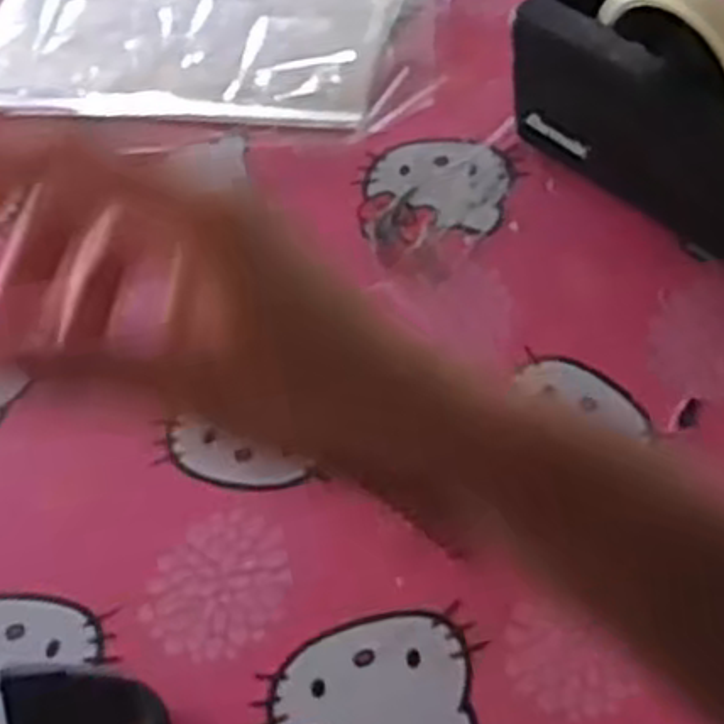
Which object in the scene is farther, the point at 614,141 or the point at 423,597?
the point at 614,141

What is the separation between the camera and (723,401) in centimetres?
53.0

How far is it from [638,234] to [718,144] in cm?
7.4

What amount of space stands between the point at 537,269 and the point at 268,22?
254 mm

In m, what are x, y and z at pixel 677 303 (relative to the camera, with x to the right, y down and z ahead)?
(0.156, -0.029, 0.565)

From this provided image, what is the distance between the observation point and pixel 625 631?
1.110 ft

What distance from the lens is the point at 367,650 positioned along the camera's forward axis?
0.496 meters

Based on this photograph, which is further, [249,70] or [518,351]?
[249,70]

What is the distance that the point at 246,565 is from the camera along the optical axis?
52.6 centimetres

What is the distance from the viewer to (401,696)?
0.483m

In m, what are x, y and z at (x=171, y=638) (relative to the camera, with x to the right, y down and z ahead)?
(-0.080, 0.117, 0.511)

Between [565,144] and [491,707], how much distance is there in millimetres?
290

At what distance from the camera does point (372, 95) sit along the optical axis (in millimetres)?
668

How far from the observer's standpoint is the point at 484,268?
23.27 inches

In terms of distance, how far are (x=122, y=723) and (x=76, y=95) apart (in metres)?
0.386

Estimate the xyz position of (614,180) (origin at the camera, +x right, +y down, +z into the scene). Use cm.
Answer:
(13.2, -9.5, 59.5)

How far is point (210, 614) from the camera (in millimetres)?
515

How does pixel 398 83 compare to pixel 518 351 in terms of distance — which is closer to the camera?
pixel 518 351

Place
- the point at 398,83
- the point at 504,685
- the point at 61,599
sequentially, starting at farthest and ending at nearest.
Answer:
the point at 398,83 > the point at 61,599 > the point at 504,685

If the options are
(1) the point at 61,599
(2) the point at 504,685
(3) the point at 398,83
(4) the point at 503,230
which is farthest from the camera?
(3) the point at 398,83

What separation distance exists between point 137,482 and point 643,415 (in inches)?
9.28

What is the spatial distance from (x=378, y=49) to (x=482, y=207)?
5.32 inches

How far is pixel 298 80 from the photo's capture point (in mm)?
670
